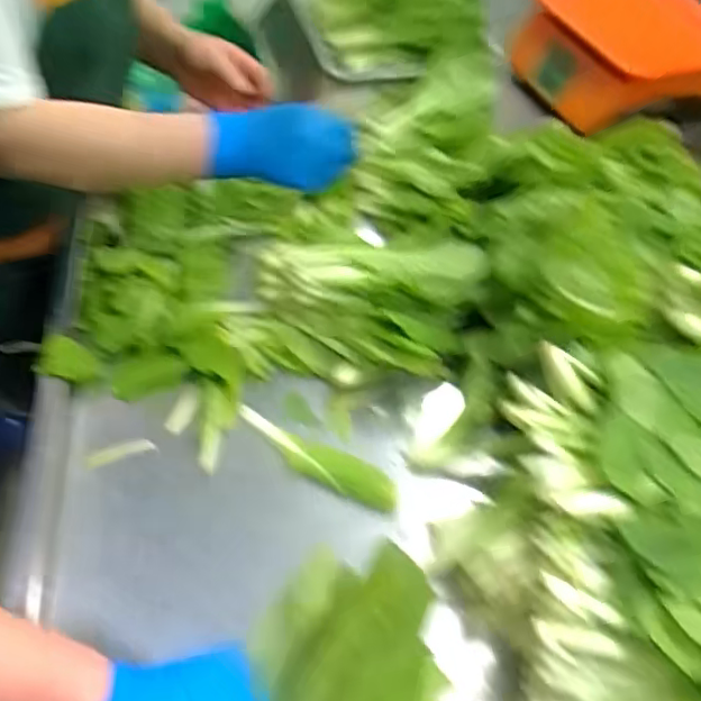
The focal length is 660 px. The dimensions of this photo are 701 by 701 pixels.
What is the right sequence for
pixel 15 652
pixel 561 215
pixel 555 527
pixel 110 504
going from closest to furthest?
pixel 15 652 < pixel 555 527 < pixel 110 504 < pixel 561 215

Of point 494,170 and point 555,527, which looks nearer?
point 555,527

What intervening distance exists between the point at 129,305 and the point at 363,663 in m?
0.44

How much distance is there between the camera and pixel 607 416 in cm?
50.6

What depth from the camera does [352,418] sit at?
0.65 metres

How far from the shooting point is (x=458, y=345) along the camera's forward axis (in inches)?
26.71

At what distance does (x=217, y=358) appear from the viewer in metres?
0.66

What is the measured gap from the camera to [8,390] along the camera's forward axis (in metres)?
0.88

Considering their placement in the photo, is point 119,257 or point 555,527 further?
point 119,257

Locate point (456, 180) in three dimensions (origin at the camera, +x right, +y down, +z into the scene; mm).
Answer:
(130, -209, 813)

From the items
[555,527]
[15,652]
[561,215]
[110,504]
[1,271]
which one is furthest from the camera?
[1,271]

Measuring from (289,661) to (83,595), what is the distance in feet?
0.76

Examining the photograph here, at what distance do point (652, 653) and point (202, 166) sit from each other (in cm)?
54.0

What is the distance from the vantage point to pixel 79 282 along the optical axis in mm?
677

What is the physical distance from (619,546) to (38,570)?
44.0 cm

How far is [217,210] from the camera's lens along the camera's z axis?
78.6 cm

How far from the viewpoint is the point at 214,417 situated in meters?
0.62

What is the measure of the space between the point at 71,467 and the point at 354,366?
0.893 feet

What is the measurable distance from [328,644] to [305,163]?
17.03 inches

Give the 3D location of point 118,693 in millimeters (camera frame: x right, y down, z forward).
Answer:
(-120, 177, 342)

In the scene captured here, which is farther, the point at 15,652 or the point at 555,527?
the point at 555,527

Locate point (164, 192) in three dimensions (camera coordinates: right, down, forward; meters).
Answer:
(-0.207, -0.175, 0.736)

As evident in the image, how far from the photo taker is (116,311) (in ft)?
2.16
